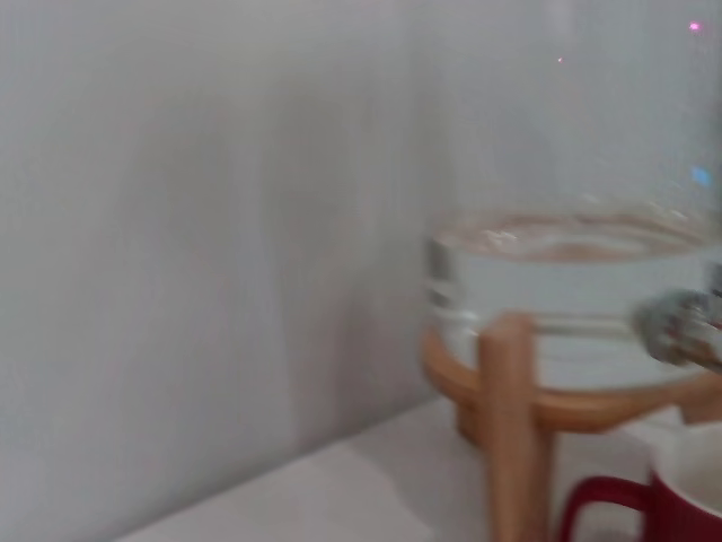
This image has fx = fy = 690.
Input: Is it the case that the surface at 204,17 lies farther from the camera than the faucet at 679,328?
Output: yes
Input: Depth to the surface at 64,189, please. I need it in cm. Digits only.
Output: 35.9
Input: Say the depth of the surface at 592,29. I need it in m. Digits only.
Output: 0.514
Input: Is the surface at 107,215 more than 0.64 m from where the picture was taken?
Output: no
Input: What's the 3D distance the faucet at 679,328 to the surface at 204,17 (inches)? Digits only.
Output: 11.3
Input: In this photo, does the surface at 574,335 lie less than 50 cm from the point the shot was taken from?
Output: yes
